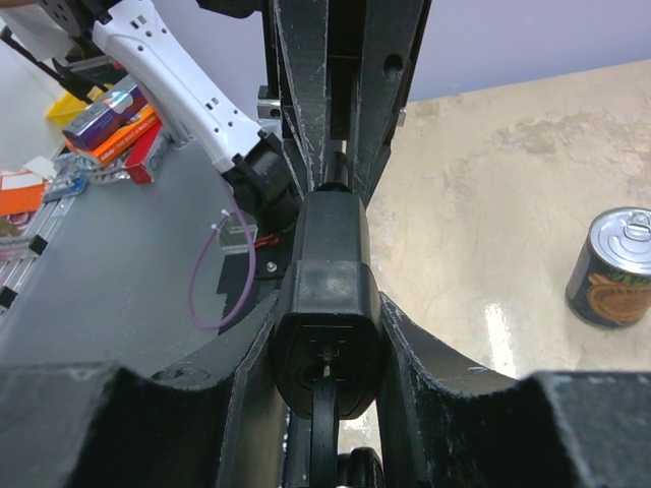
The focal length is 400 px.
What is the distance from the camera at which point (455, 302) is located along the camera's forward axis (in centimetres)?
46.8

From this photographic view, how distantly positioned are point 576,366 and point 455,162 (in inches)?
12.90

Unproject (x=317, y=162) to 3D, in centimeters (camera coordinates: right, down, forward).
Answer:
(-0.6, -3.5, 16.0)

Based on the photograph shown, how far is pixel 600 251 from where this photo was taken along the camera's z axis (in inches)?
13.59

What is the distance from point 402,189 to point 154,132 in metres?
0.503

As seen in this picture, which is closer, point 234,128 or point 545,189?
point 234,128

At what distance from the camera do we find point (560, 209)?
505 millimetres

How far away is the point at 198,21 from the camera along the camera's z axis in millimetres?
657

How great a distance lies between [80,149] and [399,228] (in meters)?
0.593

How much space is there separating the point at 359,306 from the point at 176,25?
745mm

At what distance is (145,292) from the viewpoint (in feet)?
1.939

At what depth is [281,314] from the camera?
0.288 feet

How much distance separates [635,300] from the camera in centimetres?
35.6

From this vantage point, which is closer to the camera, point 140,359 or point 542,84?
point 140,359

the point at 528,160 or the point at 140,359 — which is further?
the point at 528,160

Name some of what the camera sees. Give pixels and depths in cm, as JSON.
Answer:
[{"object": "black padlock", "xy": [331, 244], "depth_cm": 10.5}]

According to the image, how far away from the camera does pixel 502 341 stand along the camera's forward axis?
428mm

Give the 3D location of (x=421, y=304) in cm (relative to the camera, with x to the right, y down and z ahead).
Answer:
(10.5, 6.5, 47.8)
